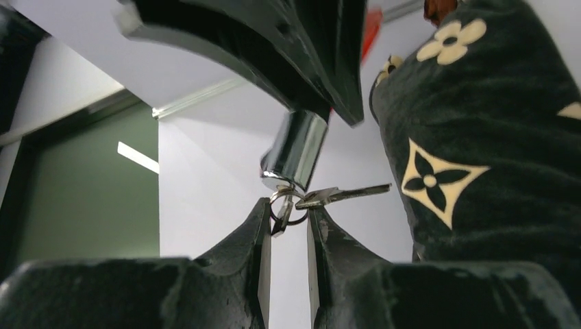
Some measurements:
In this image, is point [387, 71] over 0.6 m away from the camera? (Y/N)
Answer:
Y.
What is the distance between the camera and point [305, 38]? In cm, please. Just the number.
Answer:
12.1
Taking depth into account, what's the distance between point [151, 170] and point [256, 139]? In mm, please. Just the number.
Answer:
447
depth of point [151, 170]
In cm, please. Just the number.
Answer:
105.5
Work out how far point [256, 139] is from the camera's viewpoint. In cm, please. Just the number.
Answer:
88.1
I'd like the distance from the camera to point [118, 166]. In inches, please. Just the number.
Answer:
44.5
